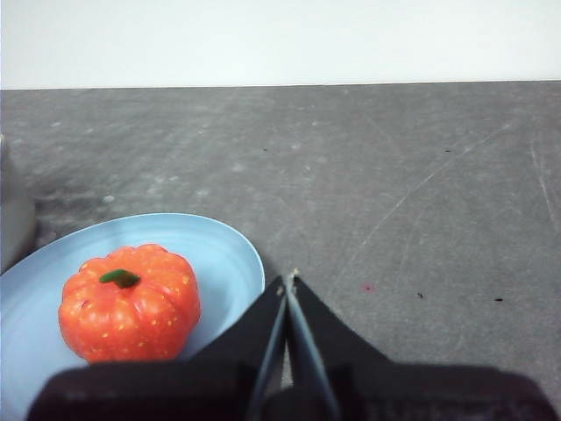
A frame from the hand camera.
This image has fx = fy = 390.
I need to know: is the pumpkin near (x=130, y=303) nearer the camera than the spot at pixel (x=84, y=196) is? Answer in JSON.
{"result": true}
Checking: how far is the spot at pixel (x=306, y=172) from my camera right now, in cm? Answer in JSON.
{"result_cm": 45}
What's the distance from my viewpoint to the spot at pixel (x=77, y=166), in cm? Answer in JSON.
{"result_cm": 51}
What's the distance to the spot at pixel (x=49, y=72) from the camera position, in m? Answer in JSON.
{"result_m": 0.82}
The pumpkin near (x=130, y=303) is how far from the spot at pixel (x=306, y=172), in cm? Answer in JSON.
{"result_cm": 28}
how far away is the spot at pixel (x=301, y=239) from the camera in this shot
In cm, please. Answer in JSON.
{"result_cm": 35}
